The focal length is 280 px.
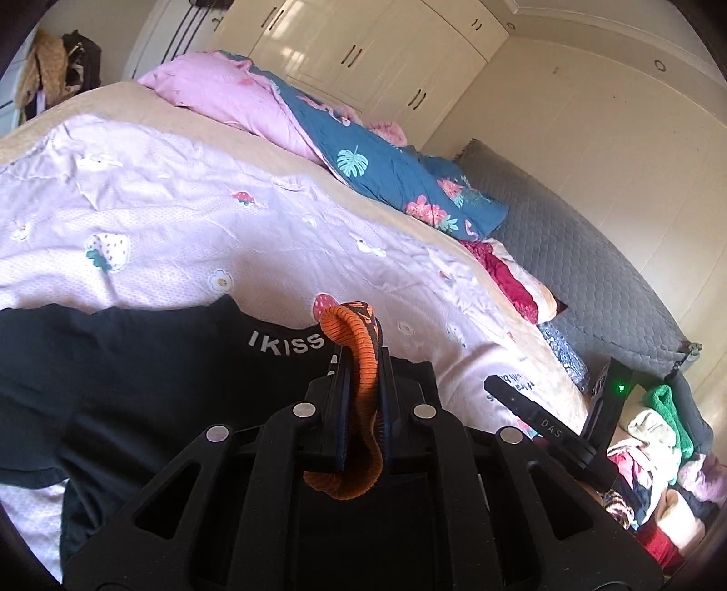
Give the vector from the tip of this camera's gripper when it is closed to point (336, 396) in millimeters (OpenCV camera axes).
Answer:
(-8, 0, -44)

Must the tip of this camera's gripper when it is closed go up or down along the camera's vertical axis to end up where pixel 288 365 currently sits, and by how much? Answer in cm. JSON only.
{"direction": "down", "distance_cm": 4.3}

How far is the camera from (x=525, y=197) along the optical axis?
1520 mm

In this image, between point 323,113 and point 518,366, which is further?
point 323,113

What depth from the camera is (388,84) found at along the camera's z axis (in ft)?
6.930

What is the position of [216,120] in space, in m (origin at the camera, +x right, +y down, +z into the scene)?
(-0.526, -0.607, 0.769)

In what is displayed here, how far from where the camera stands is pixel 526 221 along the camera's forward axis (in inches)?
57.86

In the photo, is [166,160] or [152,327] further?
[166,160]

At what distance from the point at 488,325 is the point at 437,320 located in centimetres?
21.1

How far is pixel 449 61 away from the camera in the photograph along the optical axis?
2.008 metres

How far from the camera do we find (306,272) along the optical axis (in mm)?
419

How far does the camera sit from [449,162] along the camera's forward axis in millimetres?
1635

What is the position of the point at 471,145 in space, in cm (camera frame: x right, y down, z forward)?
(88.6, -117.5, 194.6)

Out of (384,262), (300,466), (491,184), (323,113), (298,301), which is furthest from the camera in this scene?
(491,184)

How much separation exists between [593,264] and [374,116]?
2.279 metres

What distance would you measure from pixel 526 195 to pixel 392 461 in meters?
1.914

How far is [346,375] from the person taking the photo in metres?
0.099

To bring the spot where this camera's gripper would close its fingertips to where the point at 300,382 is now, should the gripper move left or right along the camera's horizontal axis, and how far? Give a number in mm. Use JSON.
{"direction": "left", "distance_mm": 64}

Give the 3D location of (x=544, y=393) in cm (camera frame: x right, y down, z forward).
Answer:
(47.5, 27.0, 58.5)

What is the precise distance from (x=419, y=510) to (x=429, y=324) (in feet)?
1.154

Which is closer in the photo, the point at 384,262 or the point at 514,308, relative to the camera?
the point at 384,262

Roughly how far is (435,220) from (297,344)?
0.992 meters

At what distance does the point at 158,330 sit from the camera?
0.668 feet

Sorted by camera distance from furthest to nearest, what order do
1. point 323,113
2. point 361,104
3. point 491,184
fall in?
point 361,104, point 491,184, point 323,113

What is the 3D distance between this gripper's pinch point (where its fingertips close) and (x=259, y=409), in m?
0.146

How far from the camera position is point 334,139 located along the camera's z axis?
894mm

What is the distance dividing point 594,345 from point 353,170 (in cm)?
134.7
